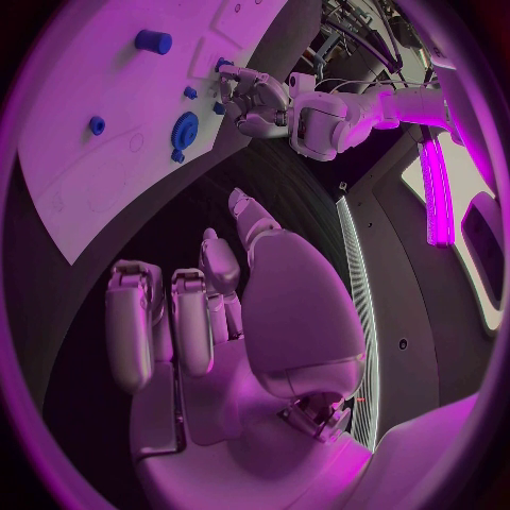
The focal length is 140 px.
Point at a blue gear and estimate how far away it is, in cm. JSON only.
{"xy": [185, 132], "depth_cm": 19.2}
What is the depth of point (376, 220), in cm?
153.6
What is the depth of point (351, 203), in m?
2.145
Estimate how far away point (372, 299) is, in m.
1.148
